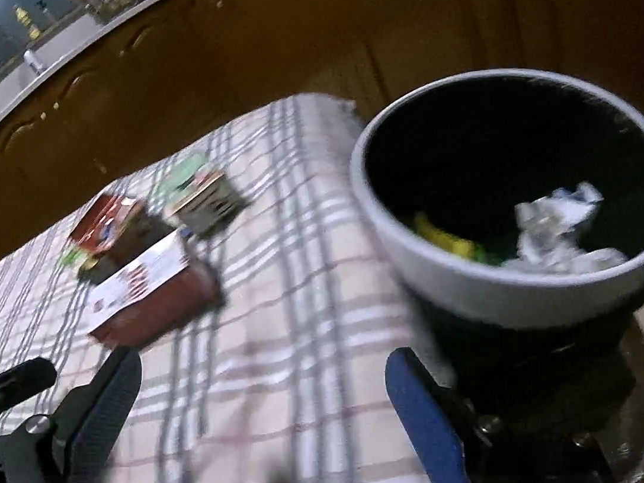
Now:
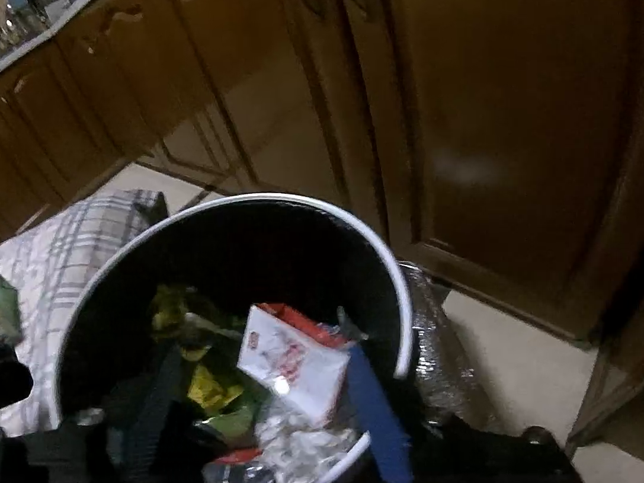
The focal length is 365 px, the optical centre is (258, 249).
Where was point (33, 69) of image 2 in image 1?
[151, 25]
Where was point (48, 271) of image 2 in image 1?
[275, 142]
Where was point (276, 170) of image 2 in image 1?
hidden
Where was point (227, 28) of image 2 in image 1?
out of view
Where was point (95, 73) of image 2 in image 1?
[221, 28]
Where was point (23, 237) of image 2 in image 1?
[210, 132]
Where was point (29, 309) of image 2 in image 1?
[253, 177]
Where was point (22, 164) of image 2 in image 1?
[140, 116]
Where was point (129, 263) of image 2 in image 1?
[401, 116]
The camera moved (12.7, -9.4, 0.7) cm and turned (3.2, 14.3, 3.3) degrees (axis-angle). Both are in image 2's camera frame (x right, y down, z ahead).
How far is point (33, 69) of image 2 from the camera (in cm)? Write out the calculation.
Same point in image 1: (151, 25)
Lens distortion: too large to triangulate
Depth ~ 117.1 cm
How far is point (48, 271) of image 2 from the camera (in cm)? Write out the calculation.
Same point in image 1: (275, 142)
Lens distortion: too large to triangulate
Depth ~ 29.6 cm
